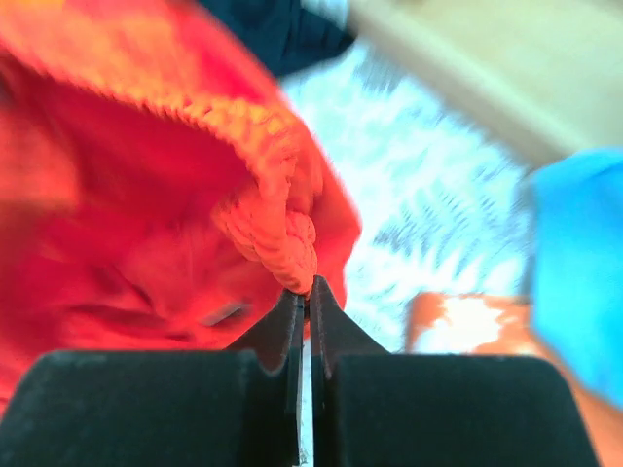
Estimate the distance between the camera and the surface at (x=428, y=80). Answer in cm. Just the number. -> 40.1
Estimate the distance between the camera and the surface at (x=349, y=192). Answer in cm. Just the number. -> 39.5
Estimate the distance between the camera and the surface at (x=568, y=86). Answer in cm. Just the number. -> 40.2
